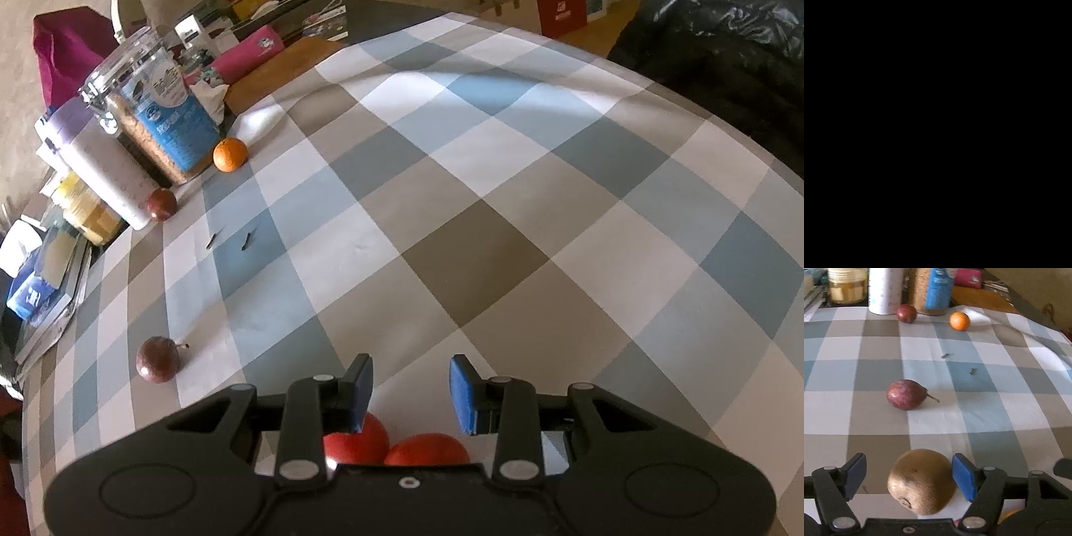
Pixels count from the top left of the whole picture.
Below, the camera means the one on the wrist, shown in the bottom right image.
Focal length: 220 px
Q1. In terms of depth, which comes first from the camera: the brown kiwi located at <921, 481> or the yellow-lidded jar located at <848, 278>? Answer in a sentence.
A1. Between the brown kiwi located at <921, 481> and the yellow-lidded jar located at <848, 278>, the one that comes first in depth is the brown kiwi.

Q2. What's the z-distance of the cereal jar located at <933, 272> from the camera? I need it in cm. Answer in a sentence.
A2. In camera coordinates, the cereal jar located at <933, 272> has a depth of 34.2 cm.

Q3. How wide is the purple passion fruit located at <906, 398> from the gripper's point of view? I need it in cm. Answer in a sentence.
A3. A grasp on the purple passion fruit located at <906, 398> requires a jaw opening of about 3.6 cm.

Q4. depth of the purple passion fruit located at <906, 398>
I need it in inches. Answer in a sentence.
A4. The distance between the lens and the purple passion fruit located at <906, 398> is 8.9 in.

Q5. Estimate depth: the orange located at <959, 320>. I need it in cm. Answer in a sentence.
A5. The depth of the orange located at <959, 320> is 37.0 cm.

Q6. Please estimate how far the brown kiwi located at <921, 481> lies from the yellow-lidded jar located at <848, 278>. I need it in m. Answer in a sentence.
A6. The brown kiwi located at <921, 481> and the yellow-lidded jar located at <848, 278> are 0.409 m apart.

